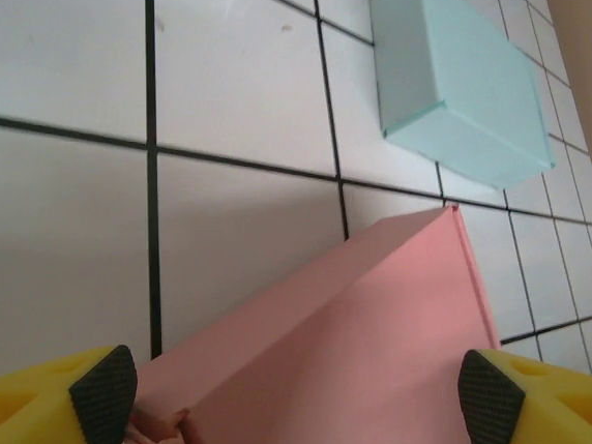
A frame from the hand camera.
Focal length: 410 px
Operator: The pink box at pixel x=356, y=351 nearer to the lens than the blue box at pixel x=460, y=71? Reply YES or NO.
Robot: YES
